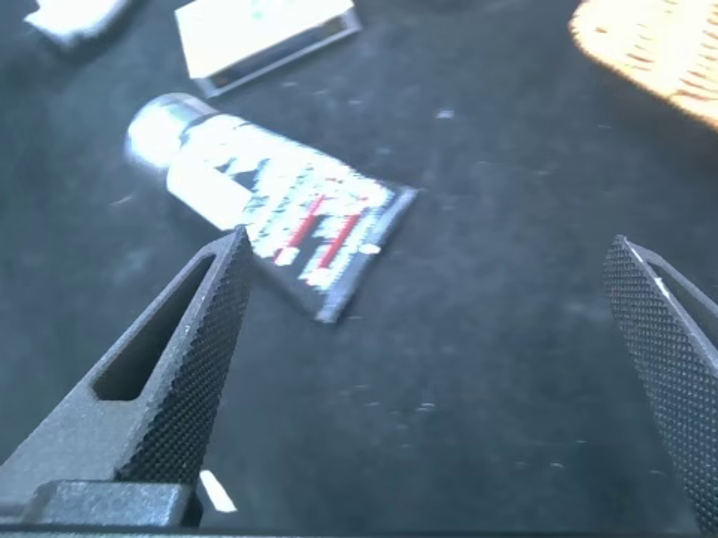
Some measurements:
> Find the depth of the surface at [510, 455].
roughly 7.3 inches
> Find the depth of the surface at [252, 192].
roughly 9.2 inches
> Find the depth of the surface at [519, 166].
roughly 9.0 inches
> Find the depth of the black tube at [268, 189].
roughly 9.2 inches
